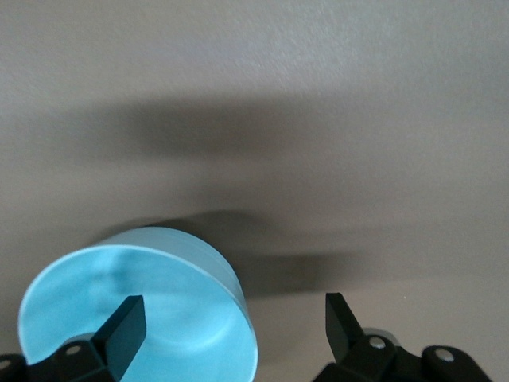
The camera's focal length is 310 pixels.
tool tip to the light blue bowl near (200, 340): 67 millimeters
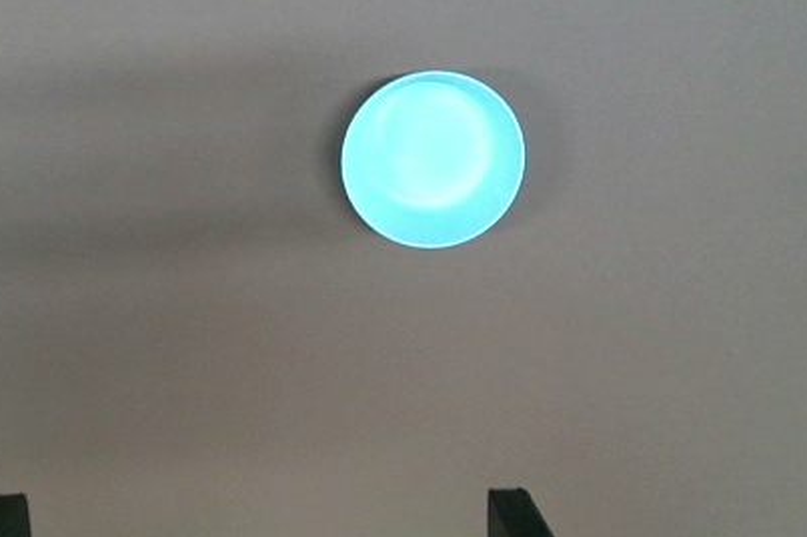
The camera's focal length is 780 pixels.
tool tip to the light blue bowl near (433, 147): 415 millimeters
